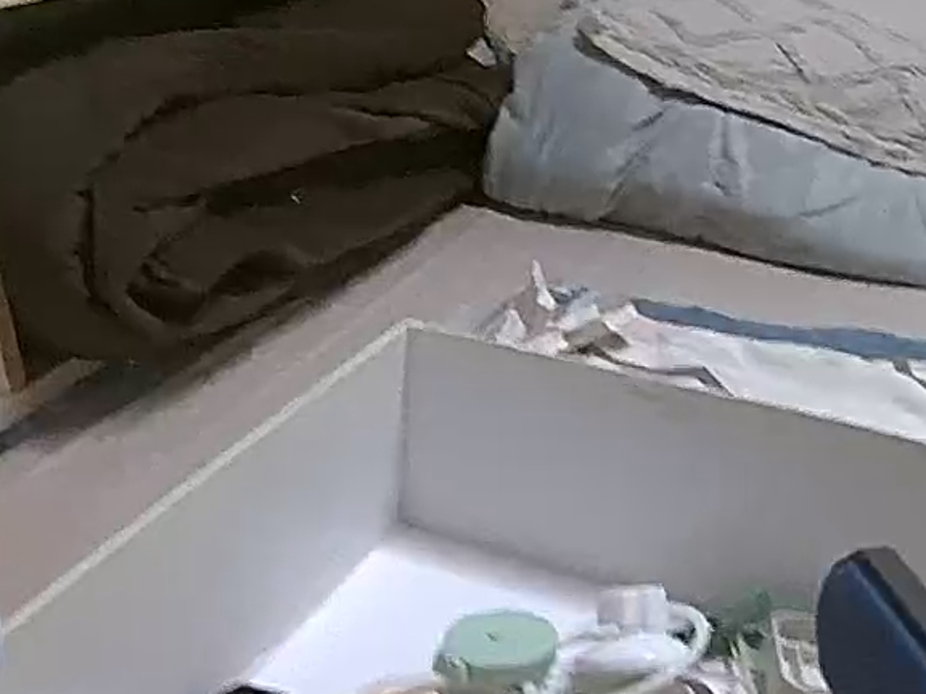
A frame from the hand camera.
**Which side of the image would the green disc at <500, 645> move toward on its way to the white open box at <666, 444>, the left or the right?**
right

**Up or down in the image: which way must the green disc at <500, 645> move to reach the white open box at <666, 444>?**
up

